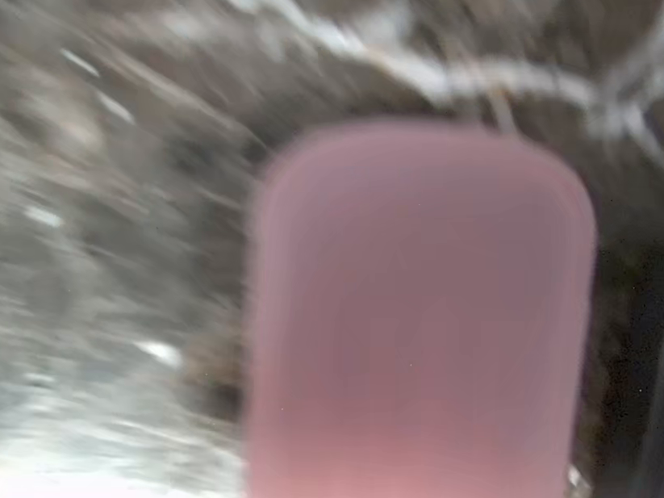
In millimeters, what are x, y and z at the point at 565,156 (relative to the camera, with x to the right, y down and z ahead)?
(56, -19, 137)

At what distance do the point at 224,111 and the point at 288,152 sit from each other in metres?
0.017

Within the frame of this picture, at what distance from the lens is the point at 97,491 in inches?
5.16

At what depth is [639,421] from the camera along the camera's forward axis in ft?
0.412

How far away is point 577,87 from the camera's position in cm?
13.7

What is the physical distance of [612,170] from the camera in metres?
0.138

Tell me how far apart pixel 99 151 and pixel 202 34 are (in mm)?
35

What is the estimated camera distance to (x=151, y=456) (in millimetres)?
132

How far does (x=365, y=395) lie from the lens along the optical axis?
12.5cm

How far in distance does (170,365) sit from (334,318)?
1.69 inches

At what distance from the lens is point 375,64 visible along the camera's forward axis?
13.4 centimetres

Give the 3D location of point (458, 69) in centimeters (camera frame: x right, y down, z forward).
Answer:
(2.9, -3.8, 13.5)

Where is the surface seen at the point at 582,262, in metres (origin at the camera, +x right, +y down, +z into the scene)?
(0.060, 0.004, 0.134)

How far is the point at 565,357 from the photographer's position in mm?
131

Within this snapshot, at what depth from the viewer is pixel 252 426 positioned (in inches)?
5.15

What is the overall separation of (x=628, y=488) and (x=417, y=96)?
98 mm

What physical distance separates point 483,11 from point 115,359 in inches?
4.60

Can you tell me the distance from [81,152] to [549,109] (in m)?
0.111
